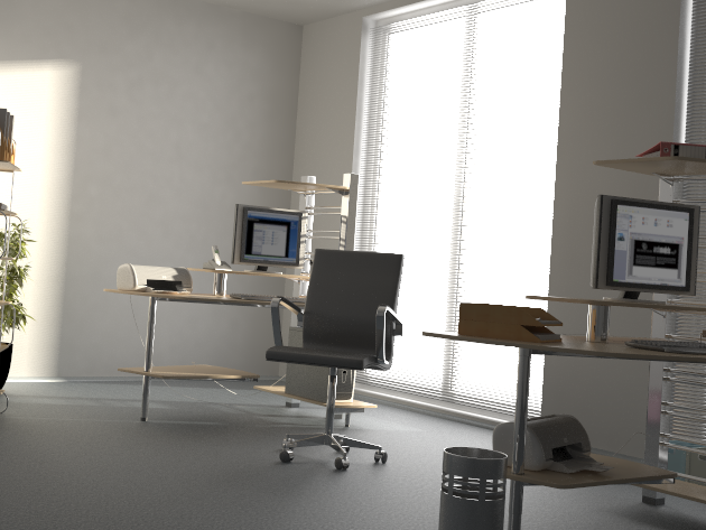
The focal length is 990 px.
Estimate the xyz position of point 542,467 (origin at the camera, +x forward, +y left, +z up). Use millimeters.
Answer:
(3521, -656, -702)

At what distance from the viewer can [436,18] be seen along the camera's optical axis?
718cm

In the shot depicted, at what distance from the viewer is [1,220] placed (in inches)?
268

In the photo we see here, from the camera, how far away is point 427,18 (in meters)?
7.27

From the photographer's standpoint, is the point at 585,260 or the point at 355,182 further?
the point at 355,182

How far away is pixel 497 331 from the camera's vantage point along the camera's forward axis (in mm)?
3564

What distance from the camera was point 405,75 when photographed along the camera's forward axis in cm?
742

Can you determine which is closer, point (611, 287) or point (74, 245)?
point (611, 287)

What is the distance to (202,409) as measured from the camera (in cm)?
628

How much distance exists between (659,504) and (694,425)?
3.35 ft

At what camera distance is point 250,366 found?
8.14 meters

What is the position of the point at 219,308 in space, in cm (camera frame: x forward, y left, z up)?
(794, 107, -35)

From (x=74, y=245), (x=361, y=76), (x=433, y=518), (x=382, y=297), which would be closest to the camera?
(x=433, y=518)

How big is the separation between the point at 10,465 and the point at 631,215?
110 inches

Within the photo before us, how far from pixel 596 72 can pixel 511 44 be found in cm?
80

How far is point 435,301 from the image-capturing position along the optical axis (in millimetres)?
7015

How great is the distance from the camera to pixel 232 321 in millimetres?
8014

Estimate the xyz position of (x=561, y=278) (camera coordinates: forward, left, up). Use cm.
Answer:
(606, -125, -8)

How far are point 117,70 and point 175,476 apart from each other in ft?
13.0

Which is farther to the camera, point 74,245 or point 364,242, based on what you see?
point 364,242

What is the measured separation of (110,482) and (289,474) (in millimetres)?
846

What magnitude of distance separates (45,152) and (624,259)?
4.47m

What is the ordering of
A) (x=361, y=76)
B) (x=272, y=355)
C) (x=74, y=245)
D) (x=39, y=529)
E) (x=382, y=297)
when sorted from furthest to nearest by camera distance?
(x=361, y=76) > (x=74, y=245) > (x=382, y=297) > (x=272, y=355) > (x=39, y=529)
